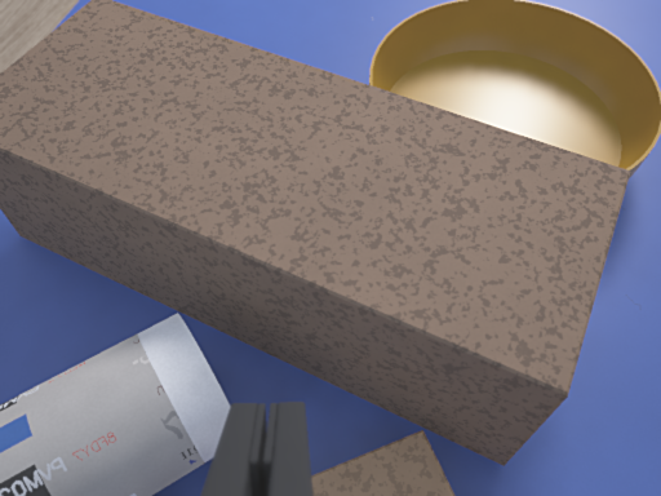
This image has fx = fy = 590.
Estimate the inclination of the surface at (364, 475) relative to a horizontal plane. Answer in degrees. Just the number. 0
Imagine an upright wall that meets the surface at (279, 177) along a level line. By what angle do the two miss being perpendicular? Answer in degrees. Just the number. 0
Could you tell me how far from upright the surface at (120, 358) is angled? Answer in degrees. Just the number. 65
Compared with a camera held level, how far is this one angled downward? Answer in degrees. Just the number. 55
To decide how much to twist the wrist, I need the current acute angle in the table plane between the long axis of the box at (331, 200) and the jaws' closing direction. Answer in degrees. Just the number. 28
